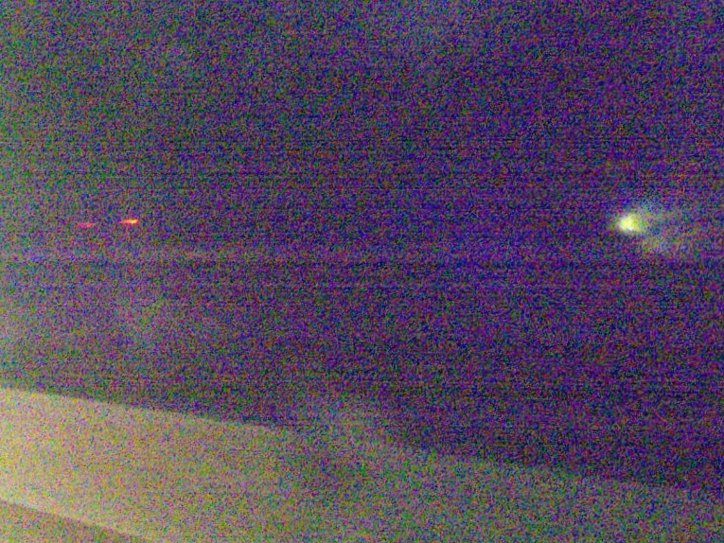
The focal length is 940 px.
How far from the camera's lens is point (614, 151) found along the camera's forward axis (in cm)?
3558

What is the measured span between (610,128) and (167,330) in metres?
28.6

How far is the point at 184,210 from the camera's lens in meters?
5.43

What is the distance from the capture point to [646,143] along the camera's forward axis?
33707 mm

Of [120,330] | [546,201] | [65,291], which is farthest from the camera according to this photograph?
[546,201]

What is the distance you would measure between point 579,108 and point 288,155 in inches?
463

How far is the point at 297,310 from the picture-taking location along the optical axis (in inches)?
189

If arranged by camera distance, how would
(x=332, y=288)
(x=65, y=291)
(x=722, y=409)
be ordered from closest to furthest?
(x=722, y=409)
(x=332, y=288)
(x=65, y=291)

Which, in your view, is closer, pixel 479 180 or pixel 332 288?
pixel 332 288

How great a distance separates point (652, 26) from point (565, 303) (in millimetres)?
31433

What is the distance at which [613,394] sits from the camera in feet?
11.4

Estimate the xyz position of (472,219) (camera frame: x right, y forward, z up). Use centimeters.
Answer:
(400, 3726, 193)

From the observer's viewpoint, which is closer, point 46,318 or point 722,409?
point 722,409

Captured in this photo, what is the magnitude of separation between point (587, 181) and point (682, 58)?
574cm

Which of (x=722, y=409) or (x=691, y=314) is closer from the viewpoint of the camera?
(x=722, y=409)

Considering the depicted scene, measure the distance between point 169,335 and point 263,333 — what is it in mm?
682

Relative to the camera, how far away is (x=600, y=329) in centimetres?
400

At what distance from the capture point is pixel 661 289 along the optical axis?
406 cm

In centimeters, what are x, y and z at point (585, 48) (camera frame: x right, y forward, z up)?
(708, 3246, 710)

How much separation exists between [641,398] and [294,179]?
38.0 m

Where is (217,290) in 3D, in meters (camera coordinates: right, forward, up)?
(-0.82, 5.23, -0.11)

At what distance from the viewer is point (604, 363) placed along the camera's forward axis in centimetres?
374

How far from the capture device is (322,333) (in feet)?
14.1
